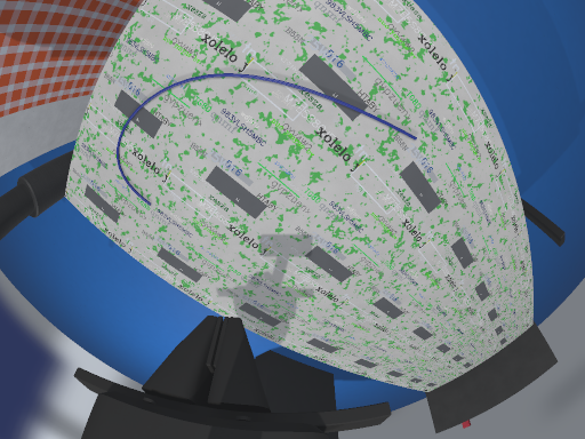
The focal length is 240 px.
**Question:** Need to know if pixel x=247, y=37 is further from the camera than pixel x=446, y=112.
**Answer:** No

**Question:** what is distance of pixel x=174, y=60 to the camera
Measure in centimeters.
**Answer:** I'd say 18.8 cm.

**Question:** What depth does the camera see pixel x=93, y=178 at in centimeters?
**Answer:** Pixel x=93, y=178 sits about 25.4 cm away.

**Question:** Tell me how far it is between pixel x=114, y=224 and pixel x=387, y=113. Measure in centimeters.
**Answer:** It's about 39.8 cm.

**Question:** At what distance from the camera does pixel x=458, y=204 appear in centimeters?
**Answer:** Pixel x=458, y=204 sits about 26.6 cm away.

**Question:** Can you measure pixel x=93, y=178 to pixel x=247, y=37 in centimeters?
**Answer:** Around 28.2 cm.

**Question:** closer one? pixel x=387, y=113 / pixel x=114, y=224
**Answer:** Pixel x=387, y=113 is nearer.

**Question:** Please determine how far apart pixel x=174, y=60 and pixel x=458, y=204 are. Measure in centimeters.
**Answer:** Roughly 38.8 cm.

